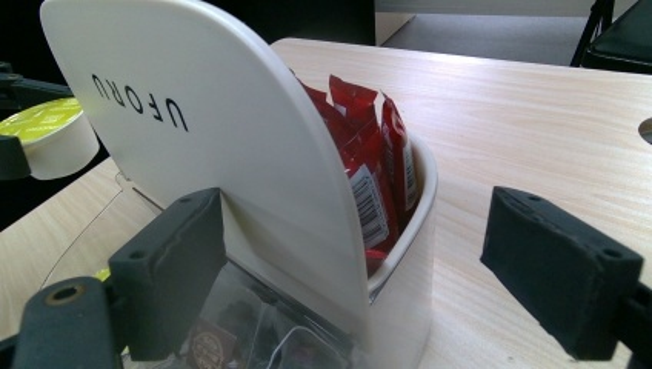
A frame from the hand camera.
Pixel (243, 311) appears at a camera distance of 13.3 centimeters.
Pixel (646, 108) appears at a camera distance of 29.2 centimeters.
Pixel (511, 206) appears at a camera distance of 8.1 centimeters.
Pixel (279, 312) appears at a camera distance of 12.9 centimeters.
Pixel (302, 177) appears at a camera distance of 7.5 centimeters.
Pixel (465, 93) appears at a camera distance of 37.0 centimeters.
